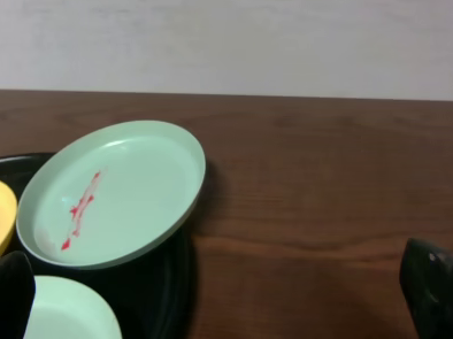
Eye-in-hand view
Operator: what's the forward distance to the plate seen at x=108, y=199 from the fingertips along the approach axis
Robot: approximately 0.236 meters
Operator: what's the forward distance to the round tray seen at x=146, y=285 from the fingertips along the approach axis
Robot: approximately 0.147 meters
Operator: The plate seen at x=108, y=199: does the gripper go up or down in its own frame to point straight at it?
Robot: down
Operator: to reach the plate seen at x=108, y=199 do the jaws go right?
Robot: no
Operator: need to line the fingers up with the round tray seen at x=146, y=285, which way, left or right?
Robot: left
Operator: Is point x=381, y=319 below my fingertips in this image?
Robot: yes
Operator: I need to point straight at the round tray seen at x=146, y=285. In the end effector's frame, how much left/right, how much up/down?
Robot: left by 0.048 meters; down by 0.155 meters
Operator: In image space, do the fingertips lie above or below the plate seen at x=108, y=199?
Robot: below
